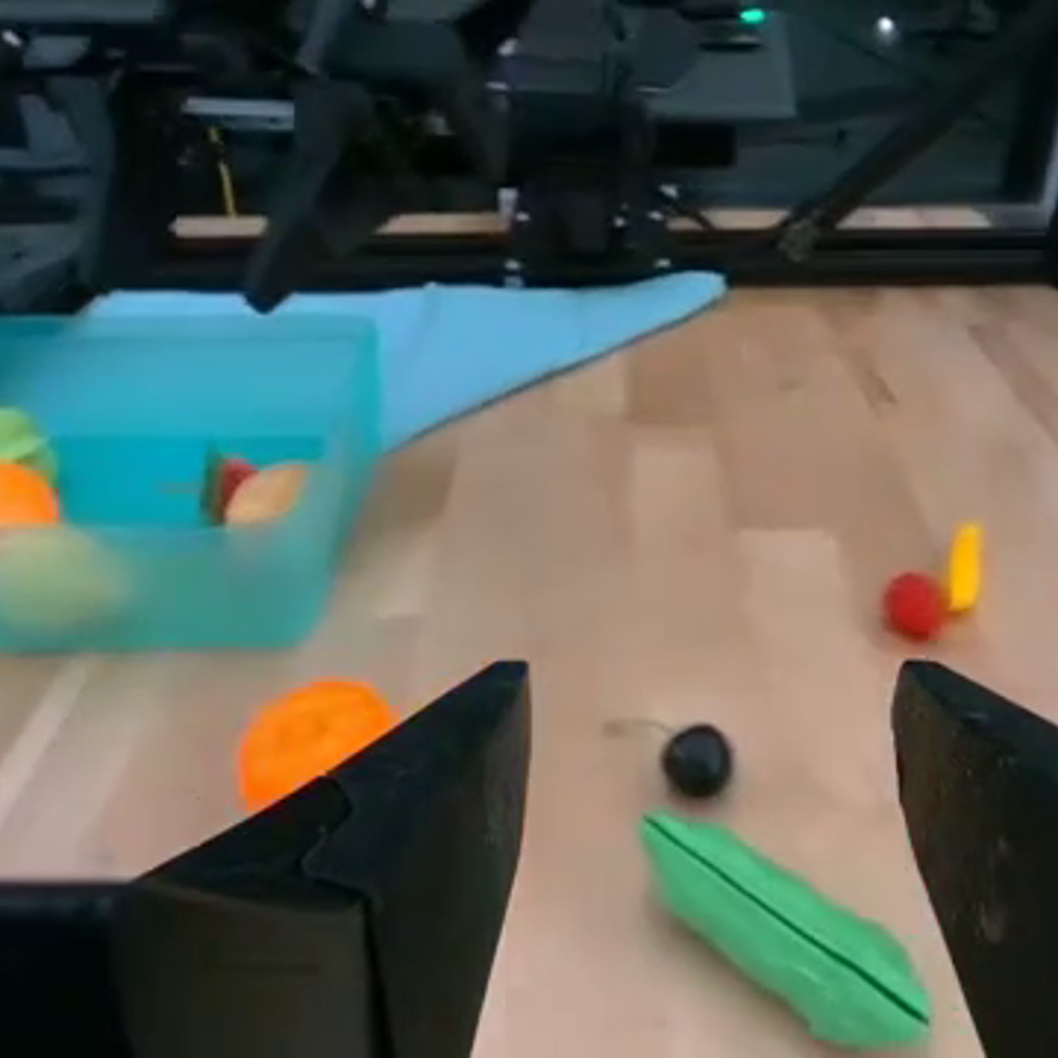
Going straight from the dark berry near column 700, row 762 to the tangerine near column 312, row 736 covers 12 centimeters.
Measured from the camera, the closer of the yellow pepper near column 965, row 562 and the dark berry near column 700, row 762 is the dark berry.
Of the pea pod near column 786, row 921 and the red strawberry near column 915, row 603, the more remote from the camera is the red strawberry.
